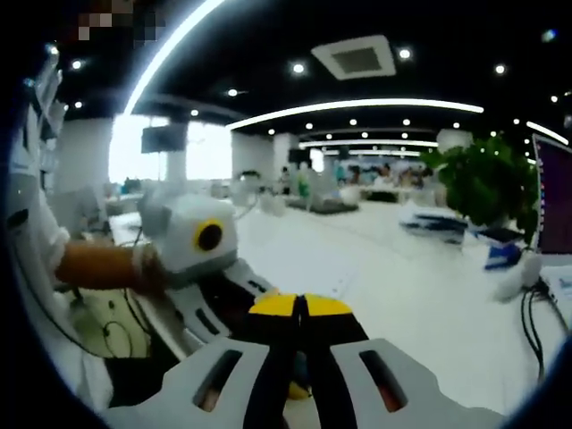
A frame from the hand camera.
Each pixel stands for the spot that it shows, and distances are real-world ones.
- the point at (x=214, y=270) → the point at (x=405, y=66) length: 11.8 feet.
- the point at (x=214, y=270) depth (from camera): 0.5 feet.
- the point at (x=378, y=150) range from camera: 16.6 feet.
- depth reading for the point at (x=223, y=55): 6.9 feet.
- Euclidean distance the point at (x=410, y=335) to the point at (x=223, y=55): 11.4 feet.
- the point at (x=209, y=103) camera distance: 12.0 feet.
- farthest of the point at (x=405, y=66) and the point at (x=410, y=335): The point at (x=405, y=66).
